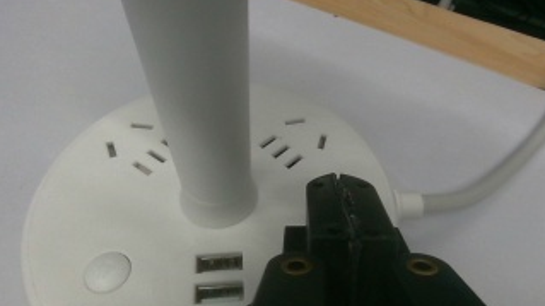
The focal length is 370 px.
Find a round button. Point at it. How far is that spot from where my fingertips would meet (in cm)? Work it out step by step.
Where the fingertips would meet: pixel (329, 218), depth ≈ 11.2 cm
Round button: pixel (108, 269), depth ≈ 10.2 cm
Forward = object depth − fingertip depth = 10.2 − 11.2 = -1.0 cm
Right of the fingertips ≈ -6.2 cm
Down from the fingertips ≈ 1.3 cm
Distance = √(forward² + right² + down²) = √((-1.0)² + (-6.2)² + 1.3²) = 6.4 cm
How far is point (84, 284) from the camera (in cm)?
9.9
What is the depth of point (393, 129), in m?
0.185
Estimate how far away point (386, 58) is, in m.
0.219
